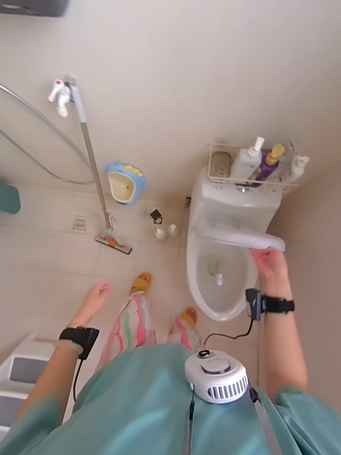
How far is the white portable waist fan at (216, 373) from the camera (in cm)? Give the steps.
Opposite edges: (186, 377), (247, 377)
Physical span ≈ 9.8 cm
Span in pixels = 247 - 186 = 61 px
Focal length ≈ 190 px
Distance from the camera = focal length * physical span / span in pixels = 190 * 9.8 / 61 = 30.5 cm
